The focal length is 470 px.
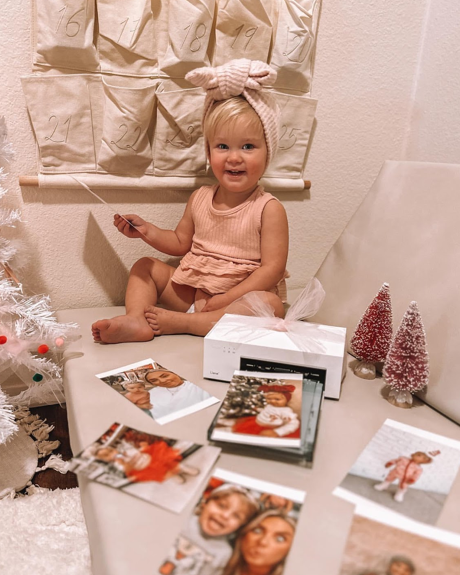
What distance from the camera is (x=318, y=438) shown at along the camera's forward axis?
0.79m

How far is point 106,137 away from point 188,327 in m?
0.53

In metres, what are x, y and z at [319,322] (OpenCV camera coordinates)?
(0.23, 0.09, 1.19)

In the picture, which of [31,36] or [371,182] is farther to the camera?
[371,182]

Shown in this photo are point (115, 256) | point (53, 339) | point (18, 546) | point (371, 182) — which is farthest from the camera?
point (371, 182)

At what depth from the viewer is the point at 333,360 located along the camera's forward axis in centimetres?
89

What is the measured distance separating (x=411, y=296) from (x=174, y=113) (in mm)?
747

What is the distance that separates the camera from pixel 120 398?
876 mm

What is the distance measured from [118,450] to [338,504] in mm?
337

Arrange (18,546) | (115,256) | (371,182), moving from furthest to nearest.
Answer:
(371,182) > (115,256) > (18,546)

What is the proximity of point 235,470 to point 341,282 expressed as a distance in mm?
627

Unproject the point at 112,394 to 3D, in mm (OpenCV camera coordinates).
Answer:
(-226, 205, 889)

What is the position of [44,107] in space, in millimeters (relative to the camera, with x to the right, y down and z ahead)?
(-447, -432, 1132)

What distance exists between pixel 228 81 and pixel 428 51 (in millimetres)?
761

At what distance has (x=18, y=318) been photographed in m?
1.10

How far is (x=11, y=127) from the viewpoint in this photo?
1145 millimetres

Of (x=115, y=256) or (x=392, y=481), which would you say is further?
(x=115, y=256)

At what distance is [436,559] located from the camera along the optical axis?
57cm

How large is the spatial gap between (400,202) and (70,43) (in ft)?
2.80

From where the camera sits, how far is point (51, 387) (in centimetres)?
127

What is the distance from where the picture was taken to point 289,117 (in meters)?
1.38

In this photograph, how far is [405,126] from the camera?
1.57 metres

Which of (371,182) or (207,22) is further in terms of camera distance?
(371,182)
